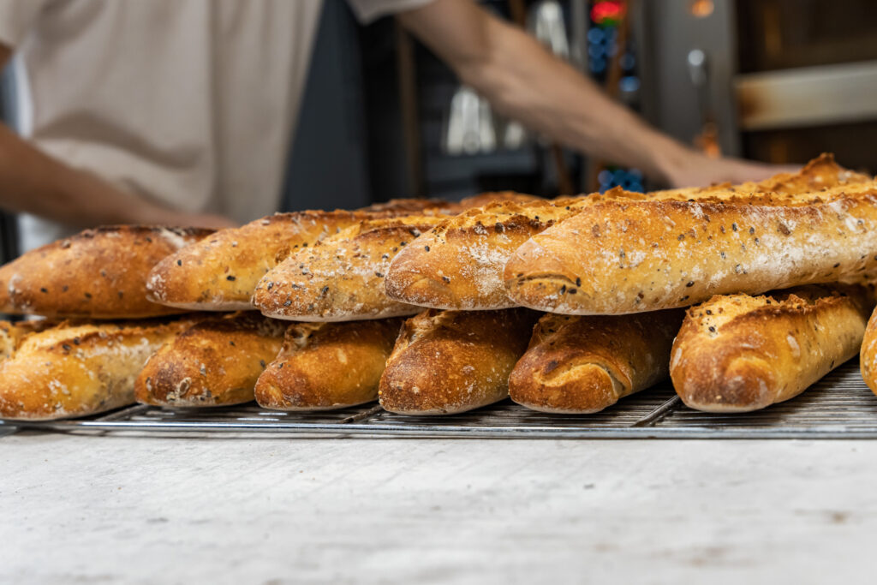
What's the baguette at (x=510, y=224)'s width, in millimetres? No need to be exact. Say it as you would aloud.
sixty-eight millimetres
